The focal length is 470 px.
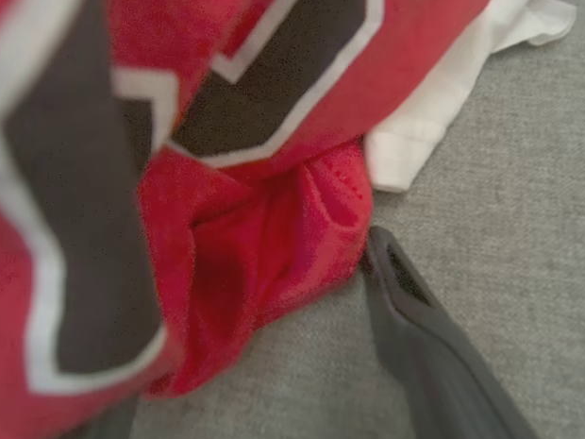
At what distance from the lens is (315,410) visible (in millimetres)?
94

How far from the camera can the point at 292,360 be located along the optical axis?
0.100m

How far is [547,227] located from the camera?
0.110 m

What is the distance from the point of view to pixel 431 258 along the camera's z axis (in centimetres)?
10.9

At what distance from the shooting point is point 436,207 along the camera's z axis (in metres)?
0.117

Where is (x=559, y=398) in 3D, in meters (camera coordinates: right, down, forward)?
(0.052, 0.035, 0.088)

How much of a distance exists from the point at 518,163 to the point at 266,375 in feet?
0.276

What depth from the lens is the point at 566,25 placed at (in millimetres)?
147

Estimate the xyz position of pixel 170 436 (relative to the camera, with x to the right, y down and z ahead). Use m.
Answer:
(-0.026, 0.046, 0.095)

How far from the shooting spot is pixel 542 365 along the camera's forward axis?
92 mm

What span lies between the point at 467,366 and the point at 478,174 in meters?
0.063

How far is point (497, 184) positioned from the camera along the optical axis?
0.388ft

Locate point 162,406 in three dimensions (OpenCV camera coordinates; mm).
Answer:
(-29, 41, 99)

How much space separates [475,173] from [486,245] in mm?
22

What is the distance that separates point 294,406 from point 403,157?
0.207 feet

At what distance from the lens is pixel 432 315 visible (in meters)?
0.084

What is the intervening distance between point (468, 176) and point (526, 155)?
0.056ft
